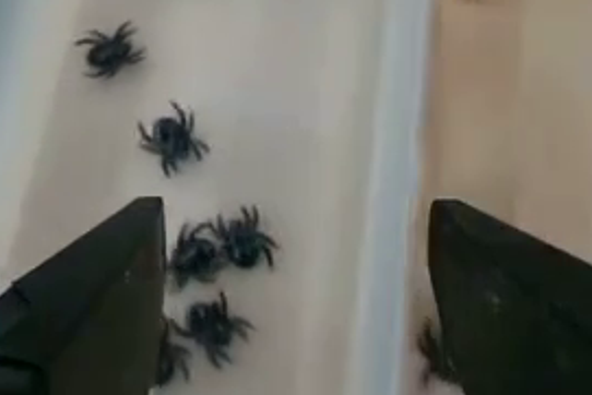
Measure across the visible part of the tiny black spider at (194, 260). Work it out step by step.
Actual span: about 2.3 cm
Edges: (189, 226), (198, 280)
Span in the image = sqrt((198 - 189)^2 + (280 - 226)^2) = 55 px
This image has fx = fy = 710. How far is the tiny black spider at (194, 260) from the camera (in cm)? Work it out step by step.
Distance = focal length * actual span / span in the image = 710 * 2.3 / 55 = 29.7 cm
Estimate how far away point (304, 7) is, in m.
0.347
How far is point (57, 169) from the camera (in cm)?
32.1
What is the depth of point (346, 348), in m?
0.293
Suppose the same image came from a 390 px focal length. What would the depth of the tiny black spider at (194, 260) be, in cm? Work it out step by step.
Distance = focal length * actual span / span in the image = 390 * 2.3 / 55 = 16.3 cm
